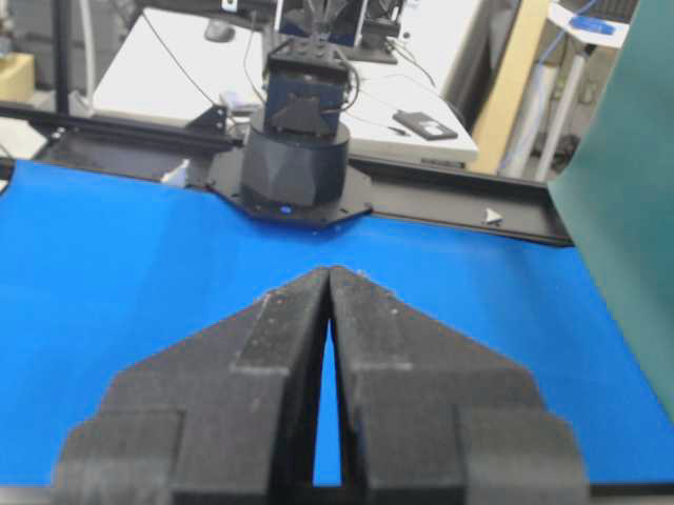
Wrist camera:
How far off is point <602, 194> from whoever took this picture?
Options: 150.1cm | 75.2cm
75.2cm
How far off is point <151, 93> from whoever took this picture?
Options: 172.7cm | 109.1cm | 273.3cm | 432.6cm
109.1cm
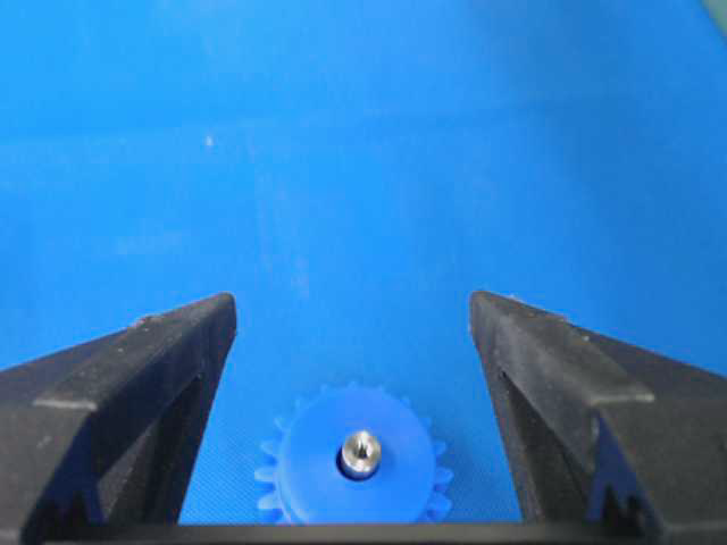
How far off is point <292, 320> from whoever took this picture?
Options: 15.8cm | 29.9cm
29.9cm
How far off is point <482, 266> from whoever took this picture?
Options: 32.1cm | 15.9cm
32.1cm
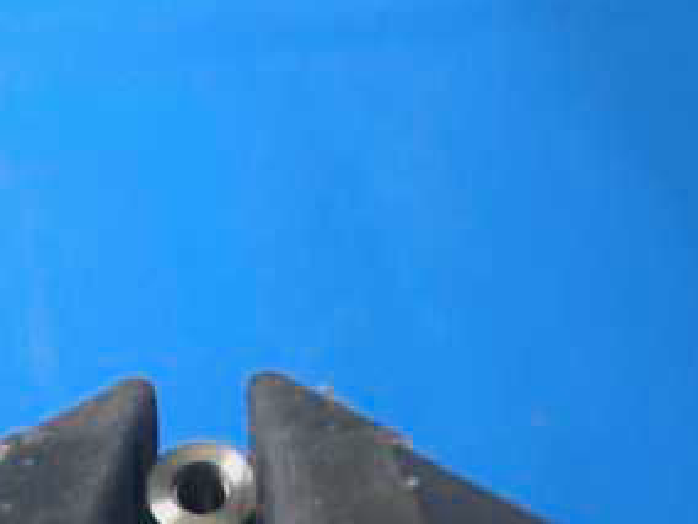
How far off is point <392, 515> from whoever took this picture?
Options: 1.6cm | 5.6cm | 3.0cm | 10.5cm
10.5cm
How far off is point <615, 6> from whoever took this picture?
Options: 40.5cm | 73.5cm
40.5cm
